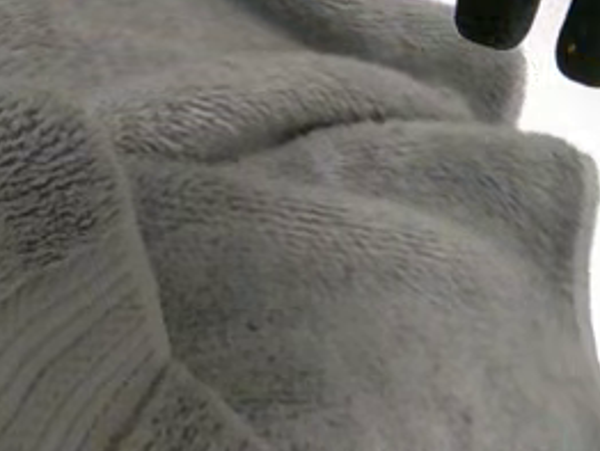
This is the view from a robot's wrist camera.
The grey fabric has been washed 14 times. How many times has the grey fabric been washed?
The grey fabric has been washed 14 times.

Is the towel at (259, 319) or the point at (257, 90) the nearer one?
the towel at (259, 319)

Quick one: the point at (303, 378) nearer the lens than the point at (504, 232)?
yes

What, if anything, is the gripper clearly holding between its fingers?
Nothing that can be seen

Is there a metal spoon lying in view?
No, there isn't.

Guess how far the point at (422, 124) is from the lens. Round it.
13 inches

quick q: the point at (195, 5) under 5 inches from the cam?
no

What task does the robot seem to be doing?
It seems to be handling or folding a piece of soft cloth.

